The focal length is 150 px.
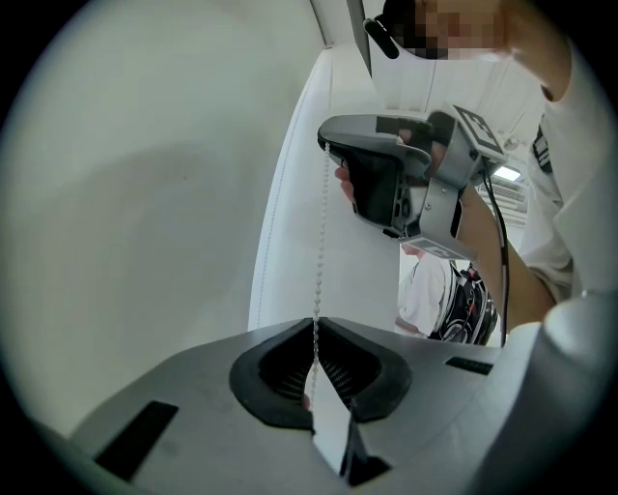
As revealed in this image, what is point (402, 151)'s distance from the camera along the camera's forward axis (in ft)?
0.331

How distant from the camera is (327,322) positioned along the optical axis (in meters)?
0.093

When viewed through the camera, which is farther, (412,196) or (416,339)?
(412,196)

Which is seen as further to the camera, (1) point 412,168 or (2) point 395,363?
(1) point 412,168

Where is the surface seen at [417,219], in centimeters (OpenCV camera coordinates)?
(8.8, -2.3, 10.3)

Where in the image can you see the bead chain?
[321,247]

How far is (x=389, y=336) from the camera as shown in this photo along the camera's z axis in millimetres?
64

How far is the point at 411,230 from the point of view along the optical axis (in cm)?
11.8

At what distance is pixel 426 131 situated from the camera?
8.9 cm

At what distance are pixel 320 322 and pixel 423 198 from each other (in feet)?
0.416

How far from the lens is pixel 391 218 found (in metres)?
0.138

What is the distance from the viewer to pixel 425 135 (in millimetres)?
90

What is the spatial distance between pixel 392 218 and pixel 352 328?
114 millimetres

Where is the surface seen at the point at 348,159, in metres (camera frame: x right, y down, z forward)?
(0.040, -0.093, 0.136)

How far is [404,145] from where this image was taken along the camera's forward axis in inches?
3.79

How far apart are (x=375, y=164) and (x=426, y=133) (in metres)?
0.058

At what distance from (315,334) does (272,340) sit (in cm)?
3.9

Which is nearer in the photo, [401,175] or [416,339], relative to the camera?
[416,339]
